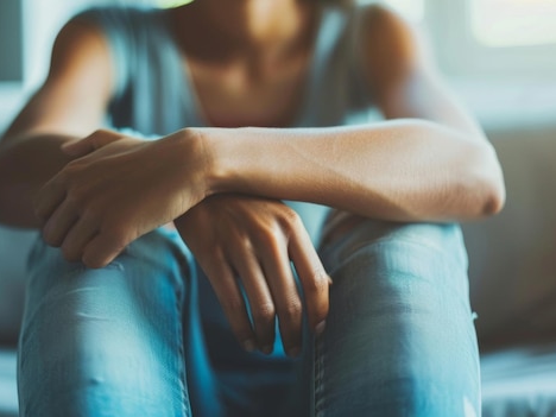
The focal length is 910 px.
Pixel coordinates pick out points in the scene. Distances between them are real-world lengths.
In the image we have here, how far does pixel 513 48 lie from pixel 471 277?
658mm

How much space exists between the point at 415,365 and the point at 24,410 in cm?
29

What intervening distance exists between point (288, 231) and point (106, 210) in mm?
151

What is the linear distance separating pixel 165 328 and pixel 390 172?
0.24m

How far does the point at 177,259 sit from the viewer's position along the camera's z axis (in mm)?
803

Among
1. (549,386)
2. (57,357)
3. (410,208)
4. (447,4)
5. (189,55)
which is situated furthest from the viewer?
(447,4)

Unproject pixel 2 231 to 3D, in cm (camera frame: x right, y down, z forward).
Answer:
(-43, 4, 143)

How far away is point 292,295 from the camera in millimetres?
747

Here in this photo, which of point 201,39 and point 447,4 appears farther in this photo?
point 447,4

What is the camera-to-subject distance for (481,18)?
1.88m

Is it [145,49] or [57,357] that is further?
[145,49]

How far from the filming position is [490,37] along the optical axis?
6.14ft

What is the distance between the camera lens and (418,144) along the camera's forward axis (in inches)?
33.1

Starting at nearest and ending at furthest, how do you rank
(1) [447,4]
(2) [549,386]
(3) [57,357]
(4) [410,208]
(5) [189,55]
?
(3) [57,357], (4) [410,208], (2) [549,386], (5) [189,55], (1) [447,4]

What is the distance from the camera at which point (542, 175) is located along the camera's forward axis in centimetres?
138

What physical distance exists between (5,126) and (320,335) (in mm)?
951

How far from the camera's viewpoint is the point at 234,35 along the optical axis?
47.4 inches

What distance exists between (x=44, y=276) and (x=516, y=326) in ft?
2.67

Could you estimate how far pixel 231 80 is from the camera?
1185 mm

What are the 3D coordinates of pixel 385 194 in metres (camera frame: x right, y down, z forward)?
(0.09, -0.01, 0.79)

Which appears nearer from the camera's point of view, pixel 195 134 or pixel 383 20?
pixel 195 134

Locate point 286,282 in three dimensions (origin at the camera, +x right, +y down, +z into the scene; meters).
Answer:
(0.01, 0.06, 0.74)

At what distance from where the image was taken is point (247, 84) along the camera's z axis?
46.8 inches
